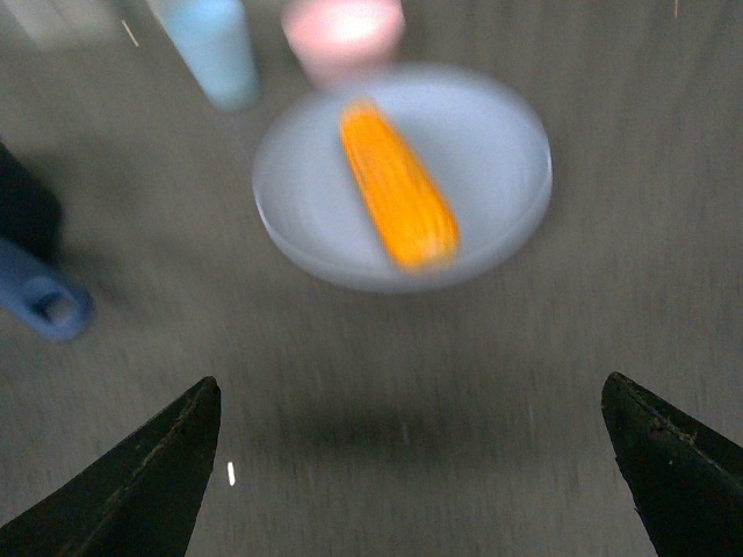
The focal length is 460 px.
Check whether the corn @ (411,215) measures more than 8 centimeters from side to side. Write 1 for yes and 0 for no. 0
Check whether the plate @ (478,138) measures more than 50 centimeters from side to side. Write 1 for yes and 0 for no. 0
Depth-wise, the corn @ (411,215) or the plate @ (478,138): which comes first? The corn.
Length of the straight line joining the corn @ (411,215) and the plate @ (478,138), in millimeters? About 132 millimeters.
